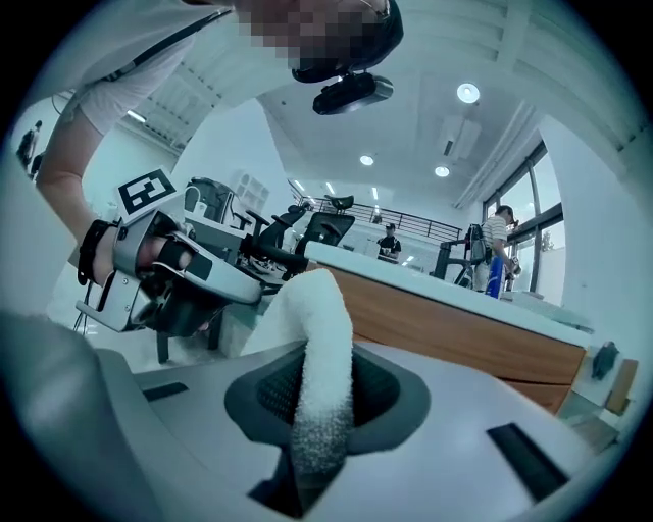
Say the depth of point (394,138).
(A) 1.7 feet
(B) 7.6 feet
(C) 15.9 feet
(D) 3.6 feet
(C) 15.9 feet
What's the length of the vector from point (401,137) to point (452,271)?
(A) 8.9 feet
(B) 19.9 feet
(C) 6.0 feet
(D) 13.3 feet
(B) 19.9 feet
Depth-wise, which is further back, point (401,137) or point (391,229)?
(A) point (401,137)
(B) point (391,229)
(A) point (401,137)
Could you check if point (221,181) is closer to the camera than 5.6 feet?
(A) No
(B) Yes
(A) No
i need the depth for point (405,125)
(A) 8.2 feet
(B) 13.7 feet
(B) 13.7 feet
